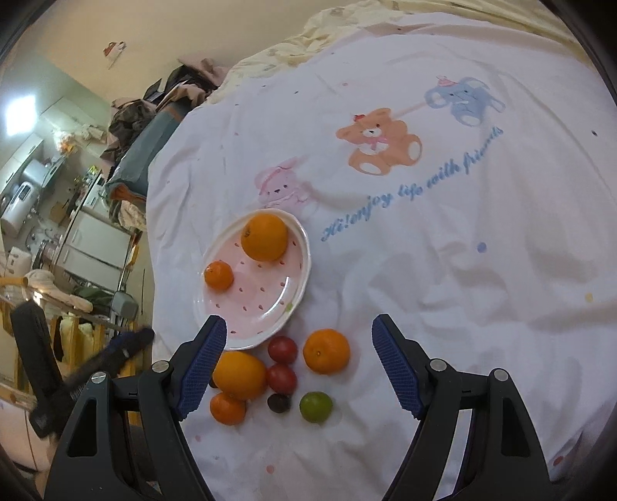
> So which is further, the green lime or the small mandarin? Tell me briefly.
I'd go with the small mandarin.
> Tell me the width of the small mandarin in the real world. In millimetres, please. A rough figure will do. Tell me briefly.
45 mm
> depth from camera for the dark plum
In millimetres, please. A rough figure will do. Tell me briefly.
It's about 214 mm away.
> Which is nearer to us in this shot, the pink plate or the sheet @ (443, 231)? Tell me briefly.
The sheet is nearer the lens.
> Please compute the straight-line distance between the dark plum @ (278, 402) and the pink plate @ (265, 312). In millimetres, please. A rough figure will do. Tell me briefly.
I'd say 114 mm.
